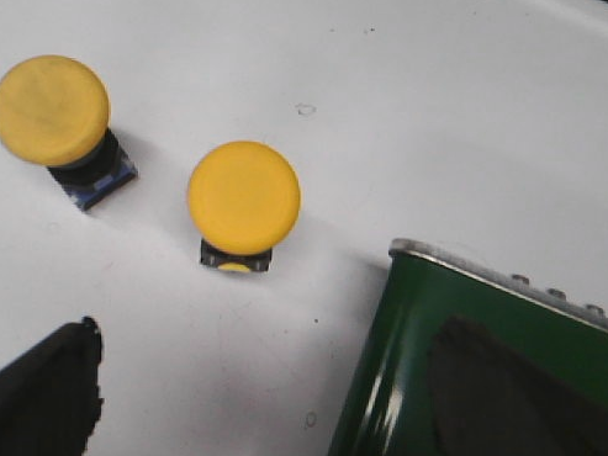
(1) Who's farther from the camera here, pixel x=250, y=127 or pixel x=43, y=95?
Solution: pixel x=250, y=127
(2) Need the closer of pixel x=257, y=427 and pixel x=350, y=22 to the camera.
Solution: pixel x=257, y=427
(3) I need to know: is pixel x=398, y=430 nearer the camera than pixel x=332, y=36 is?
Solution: yes
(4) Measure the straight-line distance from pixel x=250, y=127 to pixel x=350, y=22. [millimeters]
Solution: 74 millimeters
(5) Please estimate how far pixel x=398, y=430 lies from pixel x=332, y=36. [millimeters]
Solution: 189 millimeters
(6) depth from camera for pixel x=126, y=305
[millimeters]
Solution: 259 millimeters
